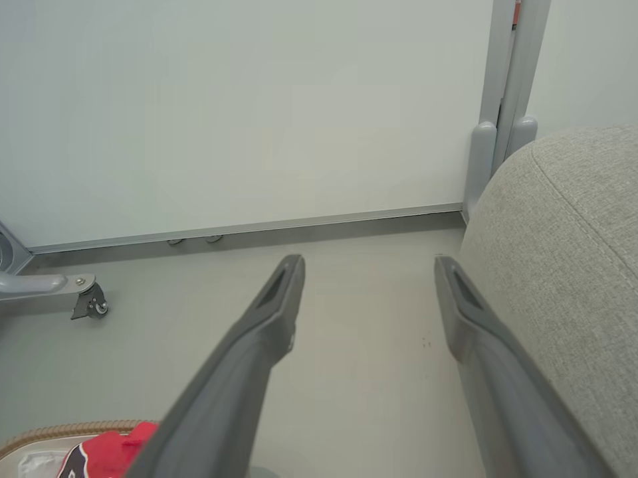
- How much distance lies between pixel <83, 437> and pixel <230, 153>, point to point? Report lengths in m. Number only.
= 0.428
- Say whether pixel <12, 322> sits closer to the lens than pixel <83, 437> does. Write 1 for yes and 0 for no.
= 0
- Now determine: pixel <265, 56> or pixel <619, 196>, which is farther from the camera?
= pixel <265, 56>
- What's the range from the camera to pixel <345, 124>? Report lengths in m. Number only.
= 0.532
